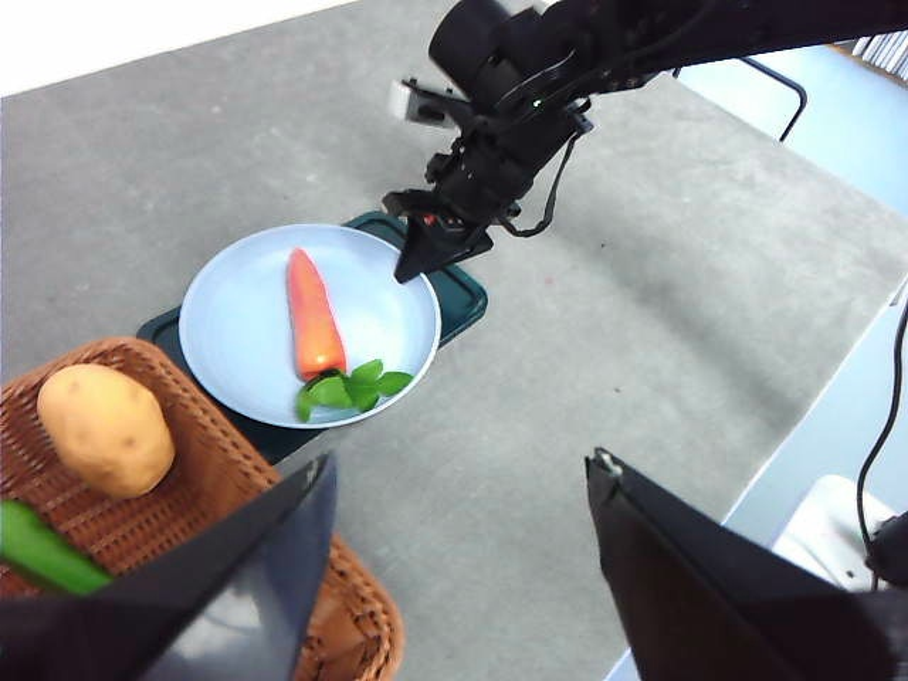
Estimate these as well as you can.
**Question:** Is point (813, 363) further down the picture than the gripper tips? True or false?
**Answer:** False.

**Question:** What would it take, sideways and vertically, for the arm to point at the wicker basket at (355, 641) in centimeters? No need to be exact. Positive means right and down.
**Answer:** -6, 22

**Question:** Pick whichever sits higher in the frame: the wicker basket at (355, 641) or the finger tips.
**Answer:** The finger tips.

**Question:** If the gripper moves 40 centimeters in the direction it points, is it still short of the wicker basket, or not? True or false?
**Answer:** False.

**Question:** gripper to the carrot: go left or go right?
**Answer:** left

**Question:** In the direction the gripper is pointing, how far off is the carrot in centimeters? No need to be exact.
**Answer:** 37

